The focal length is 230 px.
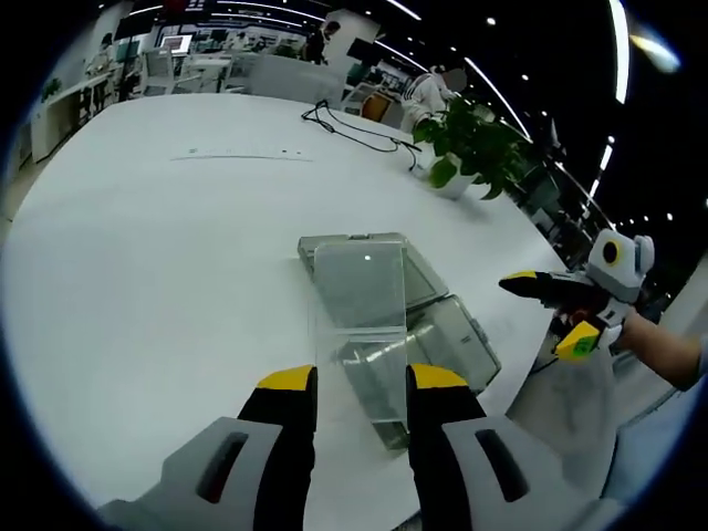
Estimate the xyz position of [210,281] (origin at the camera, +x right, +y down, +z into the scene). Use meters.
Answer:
(-0.149, 0.017, 0.198)

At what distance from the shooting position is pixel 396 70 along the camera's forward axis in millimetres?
3488

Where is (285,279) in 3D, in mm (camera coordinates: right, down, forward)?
(-79, 16, 242)

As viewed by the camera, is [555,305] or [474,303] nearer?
[555,305]

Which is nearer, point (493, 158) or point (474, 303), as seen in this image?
point (474, 303)

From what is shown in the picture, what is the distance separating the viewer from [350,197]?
40.9 cm

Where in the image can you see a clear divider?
(356, 294)

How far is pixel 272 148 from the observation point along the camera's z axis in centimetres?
42.3

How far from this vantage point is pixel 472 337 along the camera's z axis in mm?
250

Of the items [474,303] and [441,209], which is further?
[441,209]

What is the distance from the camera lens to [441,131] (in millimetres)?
537

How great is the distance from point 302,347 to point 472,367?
0.675 feet

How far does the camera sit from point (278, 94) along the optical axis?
784 millimetres

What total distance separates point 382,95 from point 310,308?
428.4cm

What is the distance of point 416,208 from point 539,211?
16.686 feet

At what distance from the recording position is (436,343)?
0.268m

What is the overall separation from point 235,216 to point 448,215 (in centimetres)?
49.8

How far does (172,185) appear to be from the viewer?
0.807 feet
